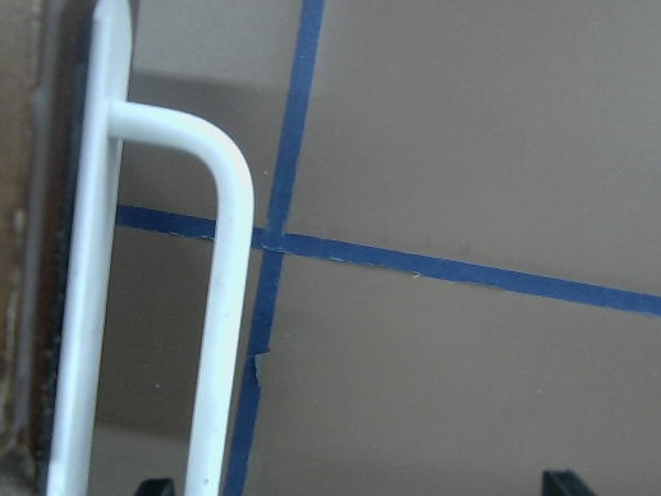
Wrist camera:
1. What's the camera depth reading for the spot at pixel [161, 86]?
around 26.9cm
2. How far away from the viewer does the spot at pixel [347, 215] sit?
around 28.1cm
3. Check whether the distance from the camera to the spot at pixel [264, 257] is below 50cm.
yes
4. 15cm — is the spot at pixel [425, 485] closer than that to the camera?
no
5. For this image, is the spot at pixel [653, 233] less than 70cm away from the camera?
yes
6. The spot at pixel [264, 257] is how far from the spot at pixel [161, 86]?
around 9.1cm
